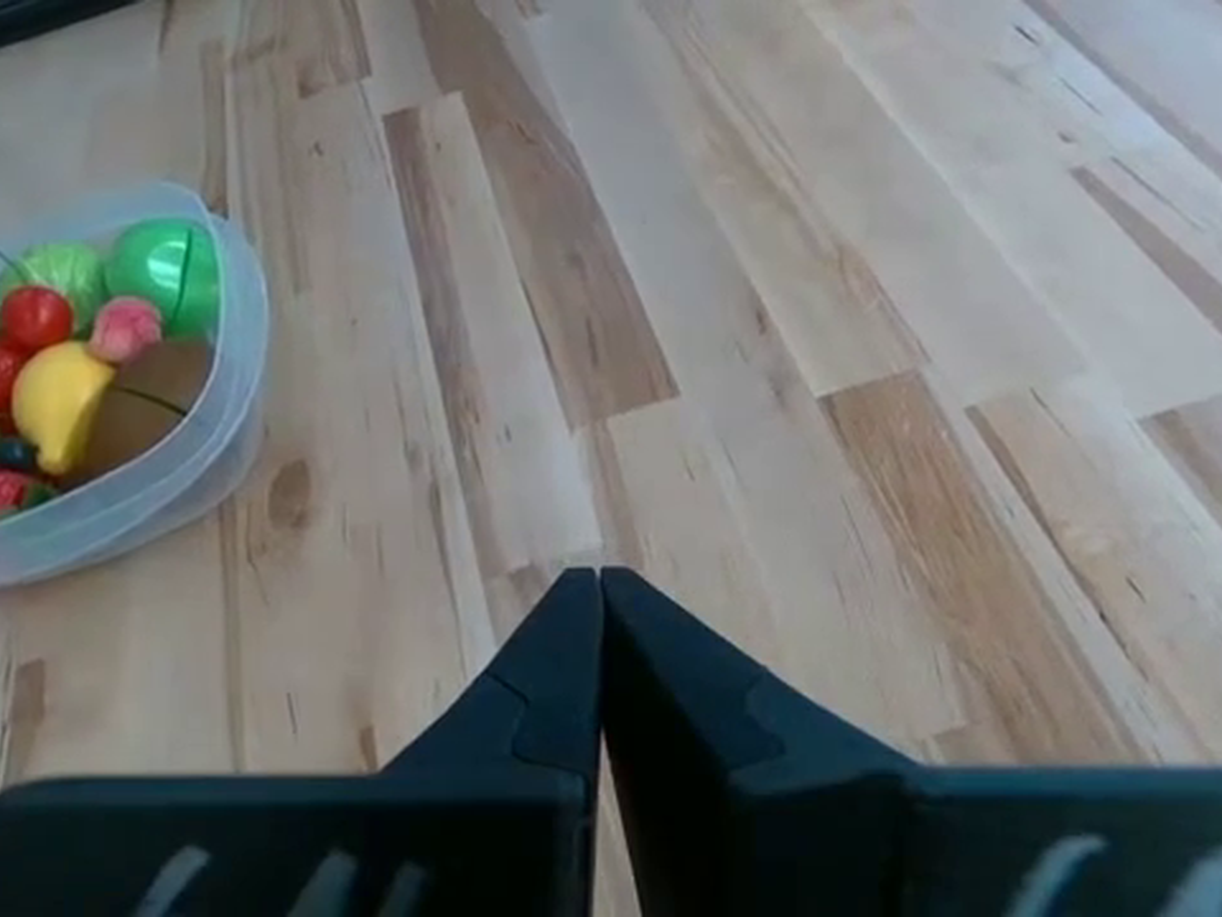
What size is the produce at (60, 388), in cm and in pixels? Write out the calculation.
Actual size ≈ 4.3 cm
Edge pixels: (36, 448), (79, 342)
Apparent size = sqrt((79 - 36)^2 + (448 - 342)^2) = 114 px
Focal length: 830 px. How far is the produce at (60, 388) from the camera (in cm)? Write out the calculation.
Distance from the camera = focal length * actual size / apparent size = 830 * 4.3 / 114 = 31.3 cm
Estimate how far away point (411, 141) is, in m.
0.428
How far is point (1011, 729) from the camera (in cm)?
23.2
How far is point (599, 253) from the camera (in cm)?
36.0
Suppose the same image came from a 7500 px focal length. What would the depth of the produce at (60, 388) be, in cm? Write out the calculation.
Distance from the camera = focal length * actual size / apparent size = 7500 * 4.3 / 114 = 282.9 cm
